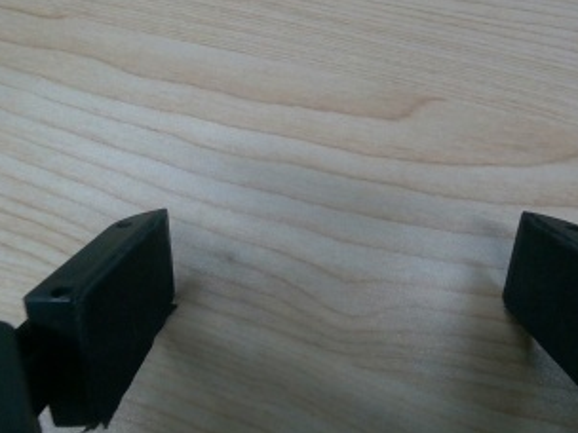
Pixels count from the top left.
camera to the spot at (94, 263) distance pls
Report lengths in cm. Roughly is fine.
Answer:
Maybe 7 cm.
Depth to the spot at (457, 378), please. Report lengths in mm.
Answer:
It's about 92 mm away.
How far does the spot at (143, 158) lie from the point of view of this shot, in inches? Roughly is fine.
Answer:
Its depth is about 5 in.
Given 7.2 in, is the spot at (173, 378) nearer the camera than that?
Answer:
Yep
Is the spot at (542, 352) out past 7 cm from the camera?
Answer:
Yep
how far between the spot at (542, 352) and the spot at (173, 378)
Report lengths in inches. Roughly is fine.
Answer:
roughly 3 in
